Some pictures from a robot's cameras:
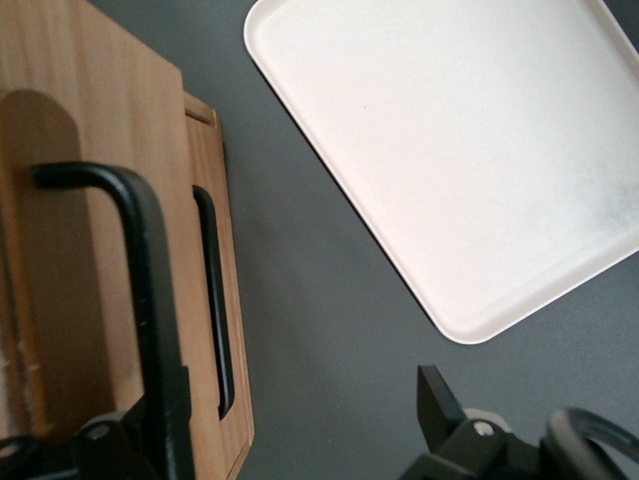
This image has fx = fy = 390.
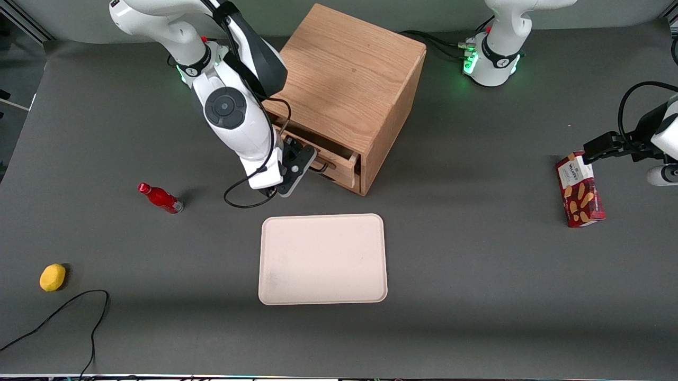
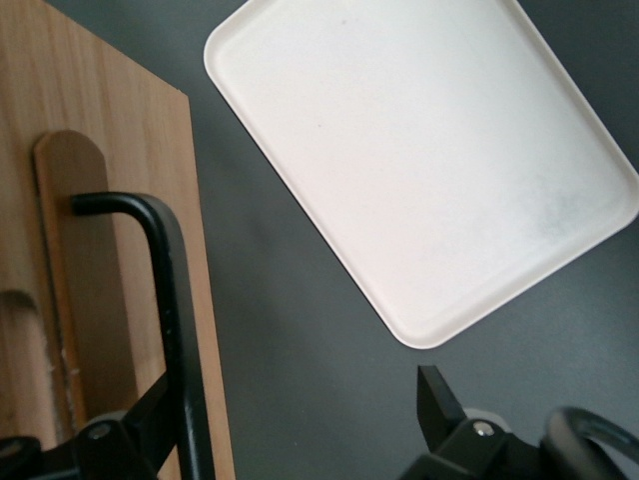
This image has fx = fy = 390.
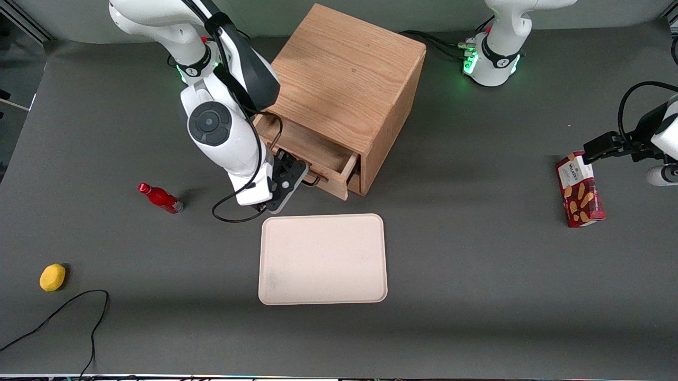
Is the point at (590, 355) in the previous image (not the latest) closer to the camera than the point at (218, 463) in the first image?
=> Nope.
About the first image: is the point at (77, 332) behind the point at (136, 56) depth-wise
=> Nope.
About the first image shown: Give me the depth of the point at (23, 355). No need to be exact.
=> 110 mm.
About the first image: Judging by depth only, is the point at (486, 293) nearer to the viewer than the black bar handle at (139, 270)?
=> Nope.
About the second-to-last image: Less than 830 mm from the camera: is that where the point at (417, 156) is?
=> Yep.
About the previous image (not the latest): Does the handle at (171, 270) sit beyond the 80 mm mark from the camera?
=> Yep.
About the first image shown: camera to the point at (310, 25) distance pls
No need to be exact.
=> 356 mm.
